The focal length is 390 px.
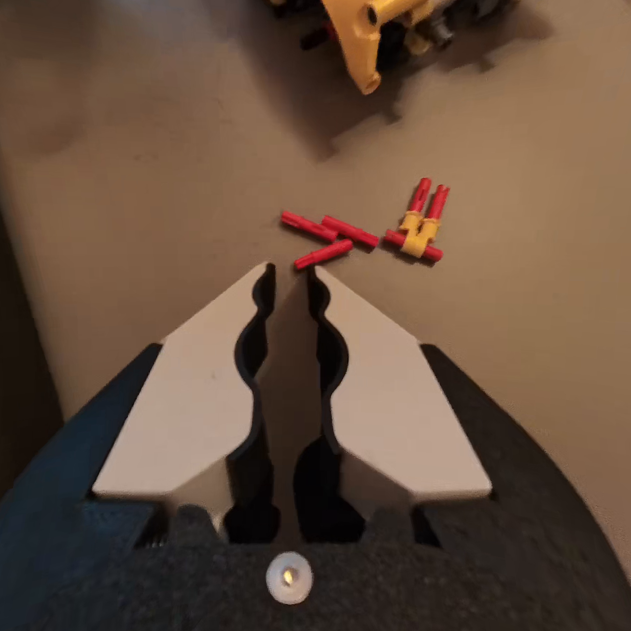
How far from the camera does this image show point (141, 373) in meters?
0.085

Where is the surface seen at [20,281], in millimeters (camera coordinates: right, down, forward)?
(-117, -13, 148)

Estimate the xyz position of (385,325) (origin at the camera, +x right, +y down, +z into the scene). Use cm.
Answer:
(1.8, 0.3, 10.3)

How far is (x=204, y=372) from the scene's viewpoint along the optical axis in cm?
8.6

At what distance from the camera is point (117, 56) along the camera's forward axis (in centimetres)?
16.6

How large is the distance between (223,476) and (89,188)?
14.4cm

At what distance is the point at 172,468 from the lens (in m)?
0.066

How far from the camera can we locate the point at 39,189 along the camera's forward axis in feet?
0.511

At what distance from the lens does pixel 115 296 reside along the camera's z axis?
151 millimetres

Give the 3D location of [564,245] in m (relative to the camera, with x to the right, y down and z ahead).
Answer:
(0.100, -0.028, 0.162)

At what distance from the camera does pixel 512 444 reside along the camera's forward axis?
2.89 inches

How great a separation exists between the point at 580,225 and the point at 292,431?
0.467 feet

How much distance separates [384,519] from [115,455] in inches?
1.85

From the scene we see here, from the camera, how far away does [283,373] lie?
150mm

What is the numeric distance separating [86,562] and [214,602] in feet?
0.069

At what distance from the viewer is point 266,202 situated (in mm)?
160
